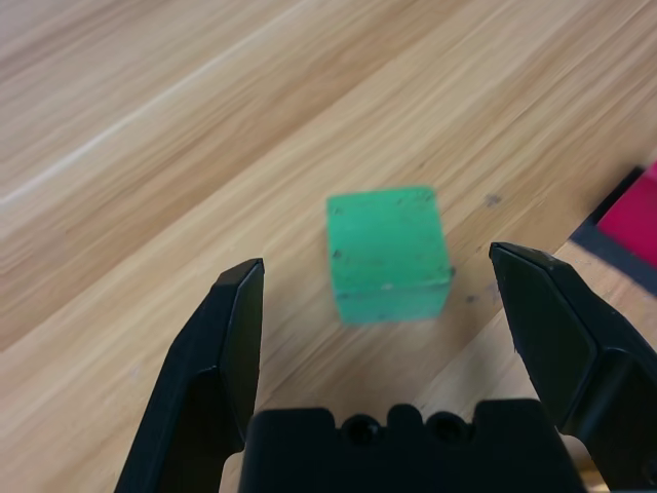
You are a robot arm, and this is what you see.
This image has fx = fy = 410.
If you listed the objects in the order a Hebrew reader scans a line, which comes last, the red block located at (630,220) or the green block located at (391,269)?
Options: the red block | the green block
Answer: the green block
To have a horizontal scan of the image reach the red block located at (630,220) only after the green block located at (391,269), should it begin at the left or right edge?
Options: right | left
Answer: left
